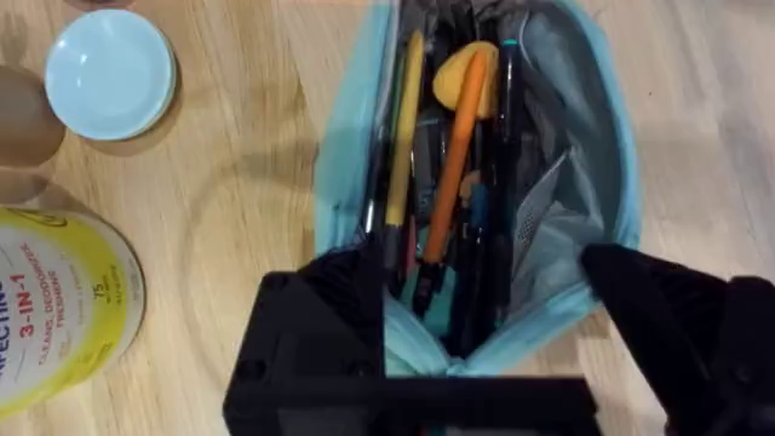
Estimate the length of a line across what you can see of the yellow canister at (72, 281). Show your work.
True size: about 9.6 cm
Endpoints: (72, 212), (72, 385)
Apparent size = 385 - 212 = 173 px
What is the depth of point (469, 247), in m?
0.220
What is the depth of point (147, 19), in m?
0.262
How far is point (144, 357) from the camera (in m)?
0.275
